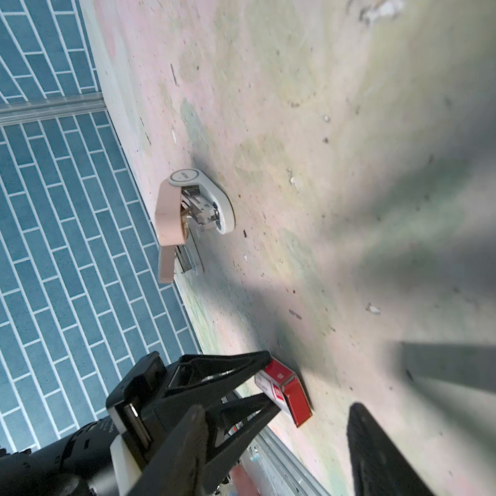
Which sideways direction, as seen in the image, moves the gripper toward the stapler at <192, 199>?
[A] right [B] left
[B] left
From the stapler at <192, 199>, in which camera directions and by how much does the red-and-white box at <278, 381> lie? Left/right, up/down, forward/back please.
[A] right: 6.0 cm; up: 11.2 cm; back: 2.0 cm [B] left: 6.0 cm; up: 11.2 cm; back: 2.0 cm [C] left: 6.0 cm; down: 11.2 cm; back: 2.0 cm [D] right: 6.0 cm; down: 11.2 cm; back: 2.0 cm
[D] right: 6.0 cm; down: 11.2 cm; back: 2.0 cm
